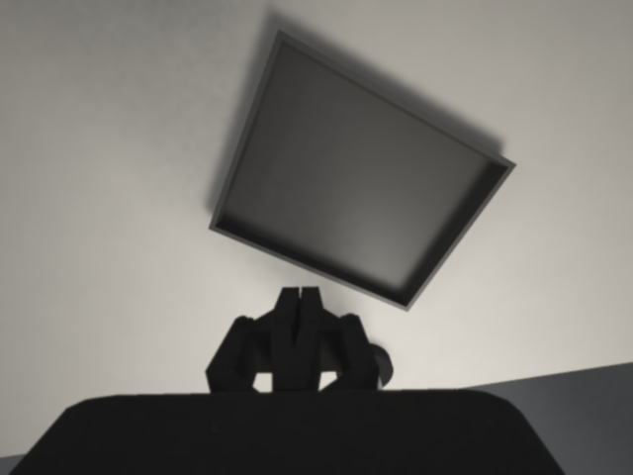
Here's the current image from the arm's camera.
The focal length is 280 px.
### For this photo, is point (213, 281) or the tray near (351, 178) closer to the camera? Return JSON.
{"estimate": "tray near (351, 178)"}

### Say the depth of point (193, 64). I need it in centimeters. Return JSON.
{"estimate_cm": 29.0}

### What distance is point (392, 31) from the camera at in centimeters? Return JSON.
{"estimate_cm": 27.9}

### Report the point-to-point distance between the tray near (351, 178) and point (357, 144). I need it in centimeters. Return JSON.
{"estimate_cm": 3.8}

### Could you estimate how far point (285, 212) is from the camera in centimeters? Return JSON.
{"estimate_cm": 34.9}

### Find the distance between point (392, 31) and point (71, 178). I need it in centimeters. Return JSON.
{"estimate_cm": 39.8}

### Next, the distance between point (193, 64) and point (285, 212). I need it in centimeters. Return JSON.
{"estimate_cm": 18.2}

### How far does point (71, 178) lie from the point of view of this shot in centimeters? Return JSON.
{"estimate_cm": 33.5}

